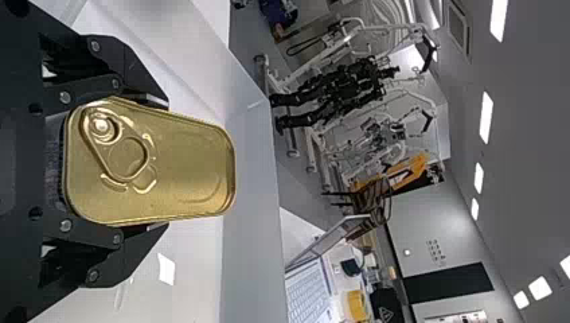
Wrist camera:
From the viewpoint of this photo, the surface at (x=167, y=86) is 0.34 meters away.
